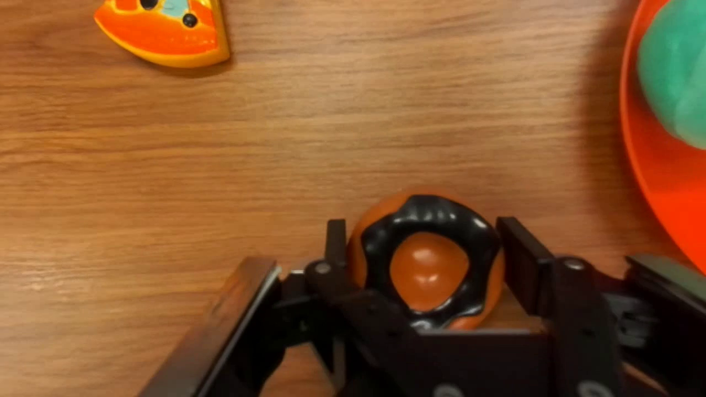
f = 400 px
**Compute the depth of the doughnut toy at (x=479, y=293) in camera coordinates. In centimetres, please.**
Roughly 14 cm.

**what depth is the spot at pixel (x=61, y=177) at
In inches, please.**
Roughly 8 in.

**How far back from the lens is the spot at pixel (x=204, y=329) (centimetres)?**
Roughly 9 cm.

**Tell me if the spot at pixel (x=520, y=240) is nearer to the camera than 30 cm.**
Yes.

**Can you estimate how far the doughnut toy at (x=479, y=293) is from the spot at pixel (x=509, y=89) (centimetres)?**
Roughly 9 cm.

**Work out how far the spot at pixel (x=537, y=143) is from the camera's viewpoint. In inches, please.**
Roughly 7 in.

